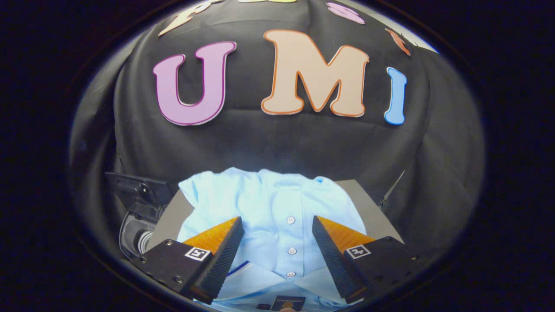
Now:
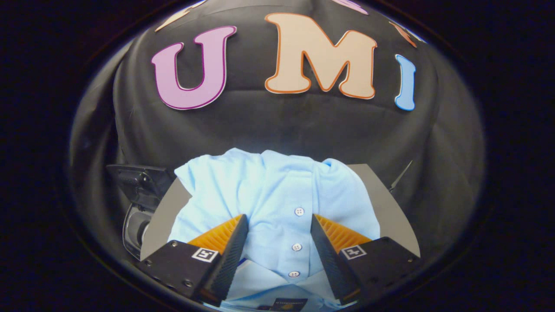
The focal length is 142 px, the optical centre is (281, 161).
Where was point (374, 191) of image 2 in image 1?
[361, 205]
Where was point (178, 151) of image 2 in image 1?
[177, 165]
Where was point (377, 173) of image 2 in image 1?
[366, 187]
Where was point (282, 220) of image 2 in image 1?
[277, 230]
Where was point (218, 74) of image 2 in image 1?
[217, 92]
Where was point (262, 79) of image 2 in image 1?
[259, 99]
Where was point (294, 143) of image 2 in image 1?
[287, 160]
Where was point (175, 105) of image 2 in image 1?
[175, 120]
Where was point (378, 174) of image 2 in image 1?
[366, 189]
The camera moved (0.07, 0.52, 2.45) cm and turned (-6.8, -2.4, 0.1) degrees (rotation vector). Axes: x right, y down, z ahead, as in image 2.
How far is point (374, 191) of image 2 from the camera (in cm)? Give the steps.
Match in image 1: (361, 205)
Lens distortion: too large to triangulate
Depth ~ 18.7 cm
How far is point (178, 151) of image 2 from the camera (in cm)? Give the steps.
Match in image 1: (177, 165)
Lens distortion: too large to triangulate
Depth ~ 41.8 cm
